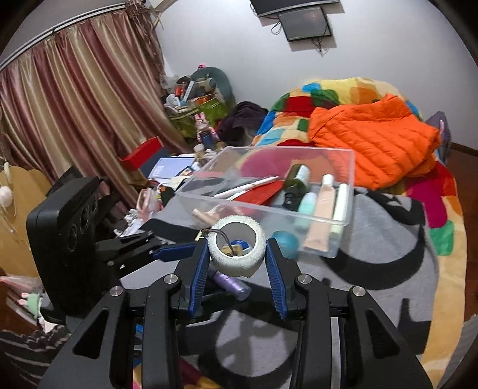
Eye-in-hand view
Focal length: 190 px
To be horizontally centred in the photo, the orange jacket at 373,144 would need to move left.
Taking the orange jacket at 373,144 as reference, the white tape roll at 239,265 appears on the left side in the photo.
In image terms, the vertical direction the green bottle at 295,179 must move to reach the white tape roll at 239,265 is down.
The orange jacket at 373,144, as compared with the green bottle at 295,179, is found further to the right in the image.
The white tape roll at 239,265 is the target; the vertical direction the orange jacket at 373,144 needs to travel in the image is down.
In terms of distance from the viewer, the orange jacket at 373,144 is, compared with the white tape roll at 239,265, farther.
